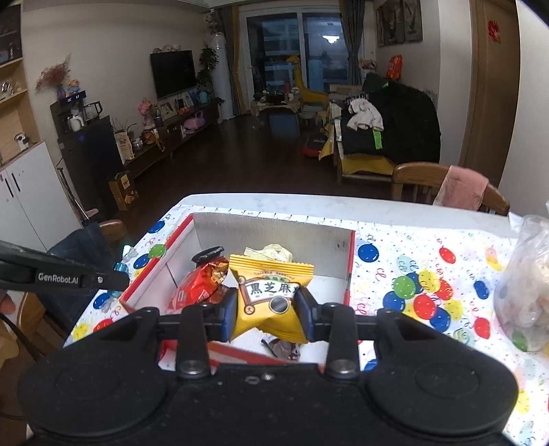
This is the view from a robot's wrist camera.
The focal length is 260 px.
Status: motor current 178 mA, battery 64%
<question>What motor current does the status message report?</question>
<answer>178 mA</answer>
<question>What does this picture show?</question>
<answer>A black gripper holds a shiny yellow packet over an open box with a few items in it, in a home interior.</answer>
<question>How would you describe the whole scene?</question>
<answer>In the foreground, a black gripper holds a yellow packet above an open box on a table covered in colorful round spots. Behind the table is a room with a dark floor, wooden chairs and a wall-mounted screen. Large glass panes with curtains are at the far end.</answer>
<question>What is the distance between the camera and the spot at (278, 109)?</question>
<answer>10.6 ft</answer>
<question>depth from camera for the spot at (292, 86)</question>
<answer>13.5 ft</answer>
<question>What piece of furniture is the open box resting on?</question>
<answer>A table</answer>
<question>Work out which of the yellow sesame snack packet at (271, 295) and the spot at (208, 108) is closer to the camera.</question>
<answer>the yellow sesame snack packet at (271, 295)</answer>
